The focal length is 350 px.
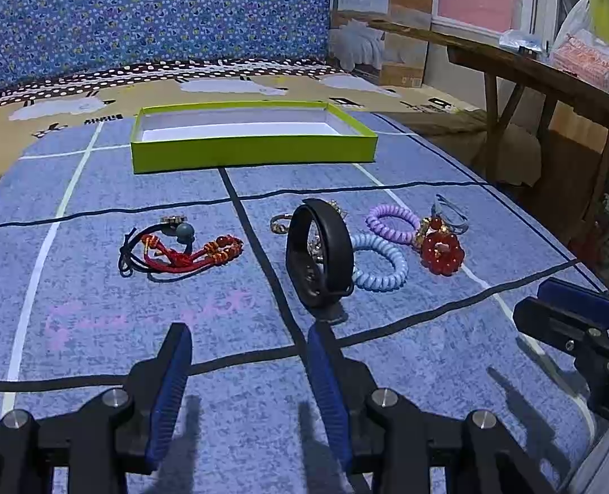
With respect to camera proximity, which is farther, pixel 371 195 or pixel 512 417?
pixel 371 195

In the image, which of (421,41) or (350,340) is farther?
(421,41)

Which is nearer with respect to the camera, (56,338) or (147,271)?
(56,338)

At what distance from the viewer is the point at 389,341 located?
189 mm

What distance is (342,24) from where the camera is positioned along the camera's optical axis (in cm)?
136.8

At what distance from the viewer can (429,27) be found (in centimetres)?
128.4

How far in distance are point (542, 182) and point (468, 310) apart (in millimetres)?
1230

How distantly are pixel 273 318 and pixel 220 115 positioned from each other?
36.2cm

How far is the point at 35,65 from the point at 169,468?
1571 millimetres

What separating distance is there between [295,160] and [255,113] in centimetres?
15.1

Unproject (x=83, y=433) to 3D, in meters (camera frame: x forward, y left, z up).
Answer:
(0.055, 0.046, -0.041)

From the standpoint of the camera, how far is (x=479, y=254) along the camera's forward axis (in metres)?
0.277

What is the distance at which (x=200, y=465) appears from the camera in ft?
0.382

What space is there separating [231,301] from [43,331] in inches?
4.47

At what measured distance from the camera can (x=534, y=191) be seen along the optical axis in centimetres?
110.7

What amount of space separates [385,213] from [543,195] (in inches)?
46.04

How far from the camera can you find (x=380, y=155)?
43.5 centimetres

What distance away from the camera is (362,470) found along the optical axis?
67mm

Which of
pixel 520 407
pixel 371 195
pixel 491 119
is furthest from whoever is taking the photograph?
pixel 491 119

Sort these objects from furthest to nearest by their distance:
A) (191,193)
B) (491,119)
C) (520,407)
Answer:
(491,119) > (191,193) > (520,407)

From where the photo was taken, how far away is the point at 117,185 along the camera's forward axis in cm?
29.5

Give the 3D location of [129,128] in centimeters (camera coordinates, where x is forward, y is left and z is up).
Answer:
(42.9, 24.6, 17.1)

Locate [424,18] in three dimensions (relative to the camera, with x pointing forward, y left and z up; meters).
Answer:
(1.240, -0.584, 1.004)
